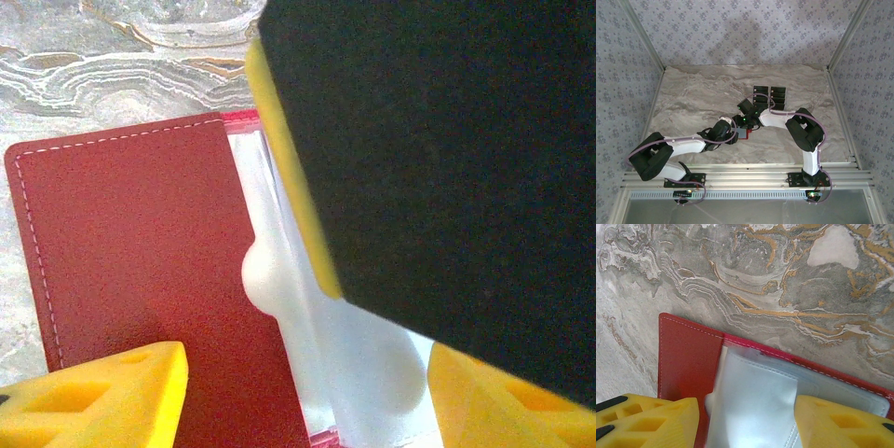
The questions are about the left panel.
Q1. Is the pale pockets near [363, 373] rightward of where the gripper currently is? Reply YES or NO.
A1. YES

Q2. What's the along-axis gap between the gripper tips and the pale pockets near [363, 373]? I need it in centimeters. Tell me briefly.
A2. The approach depth from the fingertips to the pale pockets near [363, 373] is about 0.7 centimeters.

